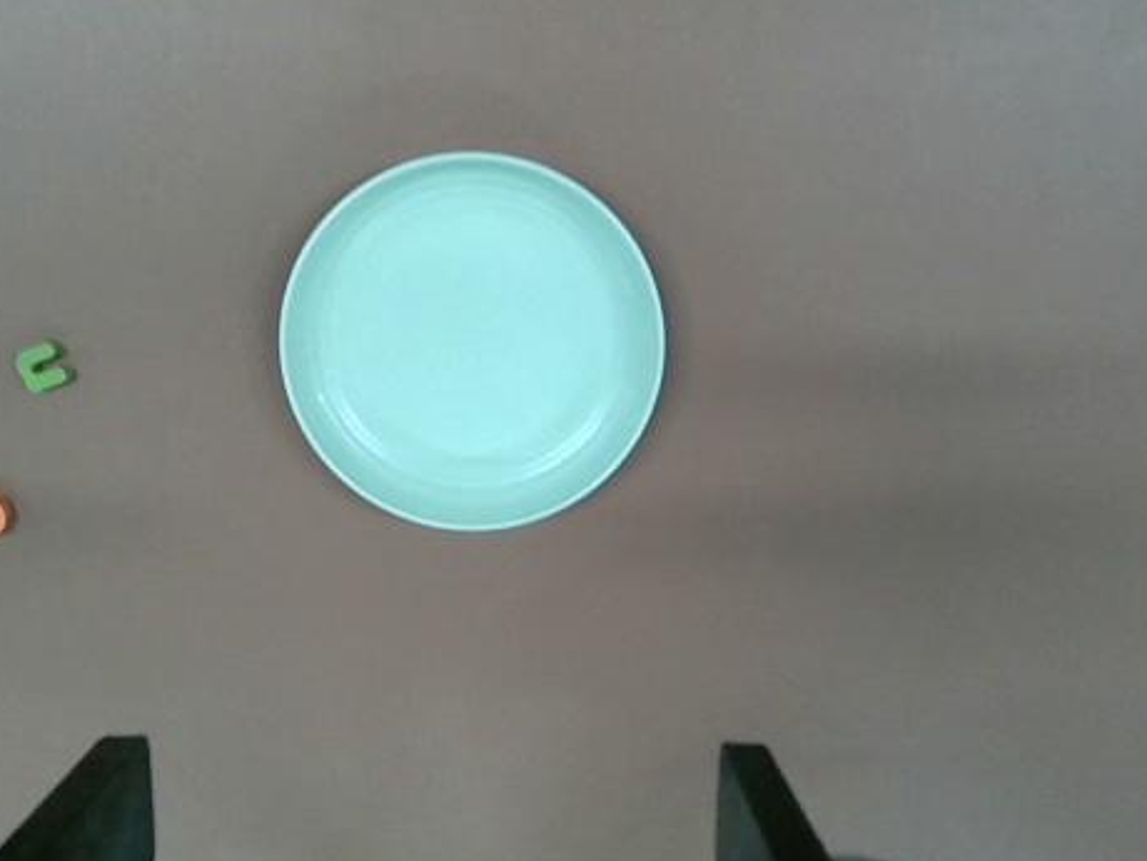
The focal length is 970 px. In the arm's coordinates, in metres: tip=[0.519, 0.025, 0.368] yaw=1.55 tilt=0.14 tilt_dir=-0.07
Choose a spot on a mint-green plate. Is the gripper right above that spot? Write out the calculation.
Mint-green plate: pixel (470, 320)
Going straight down, the gripper lands at: (484, 350)
Error right in the image ≈ -0.008 m
Error up in the image ≈ 0.017 m
Image right, in the arm's axes = (cos(yaw), sin(yaw)) = (cos(1.55), sin(1.55)) = (0.021, 1.000)
Image up, in the arm's axes = (-sin(yaw), cos(yaw)) = (-1.000, 0.021)
Move = error right × image right + error up × image up = -0.008 × (0.021, 1.000) + 0.017 × (-1.000, 0.021) = (-0.017, -0.008) m
Goal = tip + move = (0.519, 0.025) + (-0.017, -0.008) = (0.502, 0.017) m
Distance to move = √((-0.017)² + (-0.008)²) = 0.019 m
Lined up (within 0.02 m)? 0.019 < 0.02, so yes
